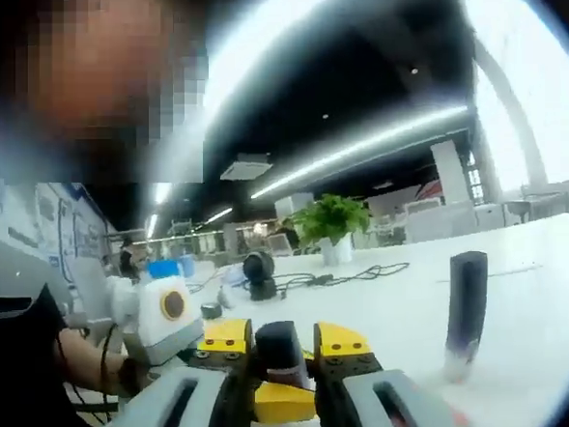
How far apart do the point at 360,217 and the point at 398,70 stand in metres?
2.403

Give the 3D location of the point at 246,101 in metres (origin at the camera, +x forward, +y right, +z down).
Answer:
(2.329, -0.488, -1.437)

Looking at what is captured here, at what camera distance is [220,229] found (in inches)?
199.76

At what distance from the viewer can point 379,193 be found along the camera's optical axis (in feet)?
16.374

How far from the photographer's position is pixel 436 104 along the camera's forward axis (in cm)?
241.2

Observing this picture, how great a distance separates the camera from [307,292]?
55.0cm

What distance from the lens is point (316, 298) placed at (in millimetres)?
474

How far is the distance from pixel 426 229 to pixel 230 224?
4.661 m

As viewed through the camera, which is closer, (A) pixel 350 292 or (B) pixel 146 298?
(B) pixel 146 298

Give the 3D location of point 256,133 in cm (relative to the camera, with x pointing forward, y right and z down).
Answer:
(307.3, -44.8, -126.9)

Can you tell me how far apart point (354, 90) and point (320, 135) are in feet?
3.824

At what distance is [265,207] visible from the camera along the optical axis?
16.973 feet

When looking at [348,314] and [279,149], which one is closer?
[348,314]

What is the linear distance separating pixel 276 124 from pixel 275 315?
2.963m

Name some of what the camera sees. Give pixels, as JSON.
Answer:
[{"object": "table", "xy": [553, 305]}, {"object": "cap", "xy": [280, 352]}]

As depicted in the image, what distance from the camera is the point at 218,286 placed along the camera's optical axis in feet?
2.713

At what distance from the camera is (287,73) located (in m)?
1.957

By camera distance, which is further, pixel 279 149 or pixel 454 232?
pixel 279 149
